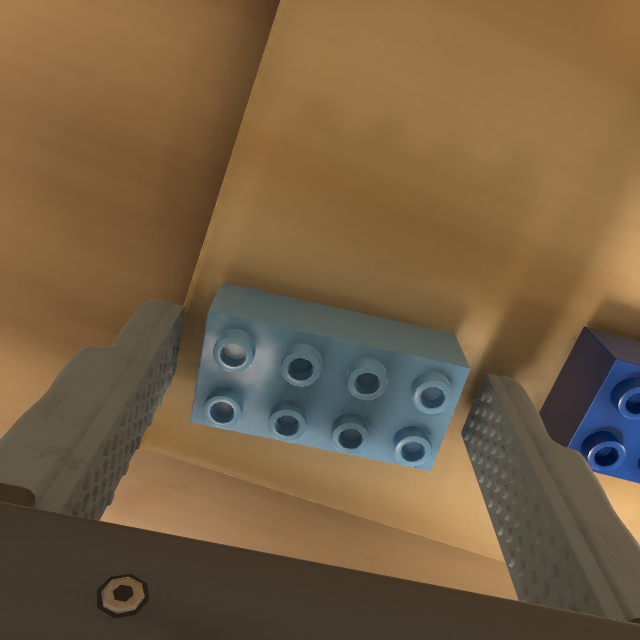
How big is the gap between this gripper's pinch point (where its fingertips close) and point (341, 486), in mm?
45

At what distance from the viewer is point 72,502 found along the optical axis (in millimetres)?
83

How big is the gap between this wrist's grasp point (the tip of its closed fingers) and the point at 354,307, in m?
0.02

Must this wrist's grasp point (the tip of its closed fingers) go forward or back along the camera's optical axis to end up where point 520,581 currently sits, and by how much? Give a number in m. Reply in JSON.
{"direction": "back", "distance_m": 0.042}

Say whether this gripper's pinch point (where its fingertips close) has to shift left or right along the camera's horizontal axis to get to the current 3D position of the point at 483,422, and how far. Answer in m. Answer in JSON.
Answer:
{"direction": "right", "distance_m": 0.038}

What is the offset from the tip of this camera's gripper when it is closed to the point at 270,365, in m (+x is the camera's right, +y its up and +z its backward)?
(-0.014, 0.003, 0.013)

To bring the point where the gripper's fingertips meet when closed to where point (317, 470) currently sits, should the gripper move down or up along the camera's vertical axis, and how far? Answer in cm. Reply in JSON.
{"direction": "down", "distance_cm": 3.2}

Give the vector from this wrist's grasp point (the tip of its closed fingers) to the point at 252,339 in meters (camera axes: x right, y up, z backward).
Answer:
(-0.018, 0.009, 0.017)

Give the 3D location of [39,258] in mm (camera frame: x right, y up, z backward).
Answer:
(-78, 17, -161)

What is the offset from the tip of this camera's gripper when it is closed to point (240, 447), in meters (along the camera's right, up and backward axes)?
(-0.026, -0.024, -0.020)

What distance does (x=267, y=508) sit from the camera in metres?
0.20

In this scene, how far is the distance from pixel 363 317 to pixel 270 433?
1.50 inches

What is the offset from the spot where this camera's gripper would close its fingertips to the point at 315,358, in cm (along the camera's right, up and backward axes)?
(-0.3, 0.5, 1.9)

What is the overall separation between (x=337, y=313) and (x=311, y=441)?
0.110 feet

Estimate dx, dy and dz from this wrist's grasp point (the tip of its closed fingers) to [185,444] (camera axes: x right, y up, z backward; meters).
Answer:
(-0.042, -0.023, -0.020)

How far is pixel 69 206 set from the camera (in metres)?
0.15

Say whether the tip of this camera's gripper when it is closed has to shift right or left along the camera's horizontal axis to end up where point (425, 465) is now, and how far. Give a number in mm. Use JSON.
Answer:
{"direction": "right", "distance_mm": 25}

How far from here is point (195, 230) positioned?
0.517ft

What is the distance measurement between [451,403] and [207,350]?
6.1 centimetres

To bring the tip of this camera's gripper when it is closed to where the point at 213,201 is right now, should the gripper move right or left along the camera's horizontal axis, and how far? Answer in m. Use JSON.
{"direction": "left", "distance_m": 0.031}
